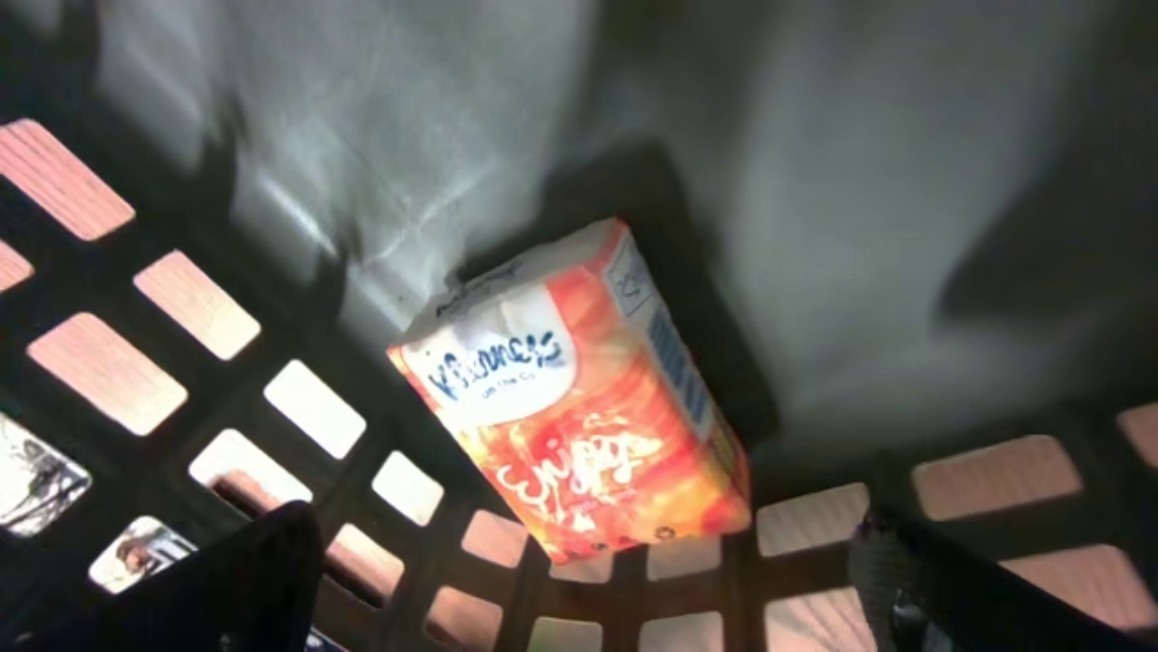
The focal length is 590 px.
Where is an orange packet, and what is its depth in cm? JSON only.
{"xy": [570, 408], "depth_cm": 11.9}
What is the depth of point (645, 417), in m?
0.117
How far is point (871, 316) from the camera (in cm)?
12.2
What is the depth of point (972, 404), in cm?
12.2
